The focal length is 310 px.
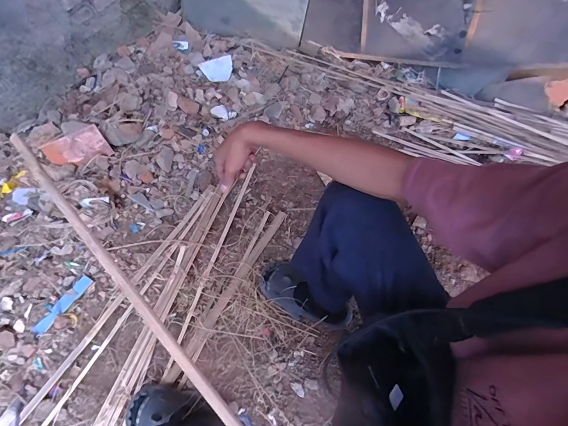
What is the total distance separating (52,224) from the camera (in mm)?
1004

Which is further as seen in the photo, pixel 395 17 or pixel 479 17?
pixel 395 17

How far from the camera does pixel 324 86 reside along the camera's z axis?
1.378 metres

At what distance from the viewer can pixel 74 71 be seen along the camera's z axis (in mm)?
1361

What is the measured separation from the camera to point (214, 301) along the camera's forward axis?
93.3 cm

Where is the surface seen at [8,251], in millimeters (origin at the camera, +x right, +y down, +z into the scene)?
(-854, 119, 960)

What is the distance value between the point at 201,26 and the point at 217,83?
45.0cm

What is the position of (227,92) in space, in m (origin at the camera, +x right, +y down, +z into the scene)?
(-0.247, -0.529, 1.356)

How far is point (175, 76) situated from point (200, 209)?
0.710 m

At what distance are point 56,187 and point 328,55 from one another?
123.8 centimetres

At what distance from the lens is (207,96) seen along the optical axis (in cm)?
134.1

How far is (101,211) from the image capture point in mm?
1046

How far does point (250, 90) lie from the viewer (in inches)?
54.44

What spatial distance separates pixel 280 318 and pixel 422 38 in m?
1.233

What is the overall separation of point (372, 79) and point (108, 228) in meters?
1.222

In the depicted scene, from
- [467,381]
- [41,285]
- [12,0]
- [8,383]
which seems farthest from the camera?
[12,0]

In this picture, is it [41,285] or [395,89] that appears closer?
[41,285]

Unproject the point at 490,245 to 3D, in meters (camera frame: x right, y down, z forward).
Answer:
(0.247, 0.039, 0.371)

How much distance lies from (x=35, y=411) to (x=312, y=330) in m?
0.747

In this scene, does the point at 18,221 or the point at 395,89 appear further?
the point at 395,89

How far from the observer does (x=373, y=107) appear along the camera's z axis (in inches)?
52.26

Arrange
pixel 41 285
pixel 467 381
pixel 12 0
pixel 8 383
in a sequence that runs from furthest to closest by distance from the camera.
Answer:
pixel 12 0
pixel 41 285
pixel 8 383
pixel 467 381

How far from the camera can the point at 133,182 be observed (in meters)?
1.149
